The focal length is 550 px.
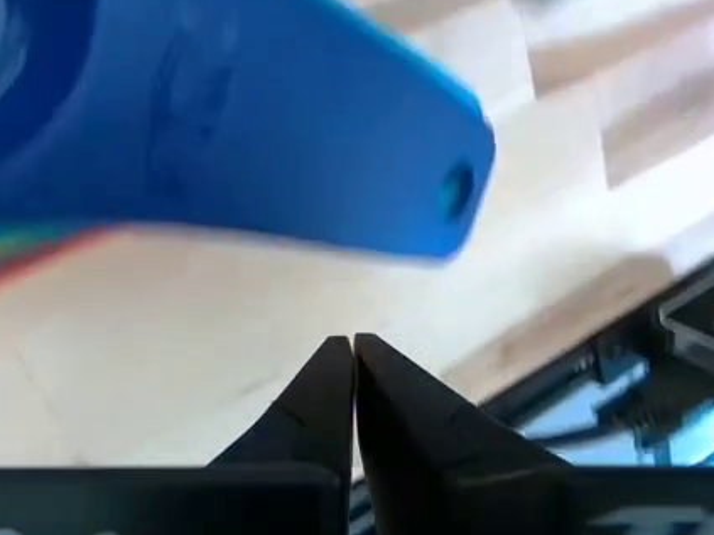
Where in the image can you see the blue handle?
(421, 191)

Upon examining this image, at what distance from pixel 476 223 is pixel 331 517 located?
17.5 cm

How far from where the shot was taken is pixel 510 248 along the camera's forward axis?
0.214 m

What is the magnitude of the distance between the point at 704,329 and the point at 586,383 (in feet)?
0.159

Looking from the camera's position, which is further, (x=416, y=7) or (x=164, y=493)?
(x=416, y=7)

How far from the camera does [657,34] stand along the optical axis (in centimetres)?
21.6

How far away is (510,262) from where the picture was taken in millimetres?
216

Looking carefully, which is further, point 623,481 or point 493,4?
point 493,4

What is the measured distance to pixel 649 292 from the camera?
0.842ft

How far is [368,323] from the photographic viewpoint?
0.195 metres

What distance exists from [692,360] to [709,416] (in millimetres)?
21

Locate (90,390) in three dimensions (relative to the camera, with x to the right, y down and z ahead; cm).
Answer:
(-7.8, 3.6, 15.3)

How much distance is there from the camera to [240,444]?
0.063 m

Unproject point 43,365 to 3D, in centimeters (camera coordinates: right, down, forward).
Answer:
(-8.8, 2.8, 14.4)

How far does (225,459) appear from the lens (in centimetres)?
5.9

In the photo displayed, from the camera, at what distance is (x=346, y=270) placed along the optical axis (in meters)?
0.183

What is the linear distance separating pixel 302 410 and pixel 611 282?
20.7 centimetres

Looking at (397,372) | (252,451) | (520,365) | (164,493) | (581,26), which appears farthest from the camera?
(520,365)
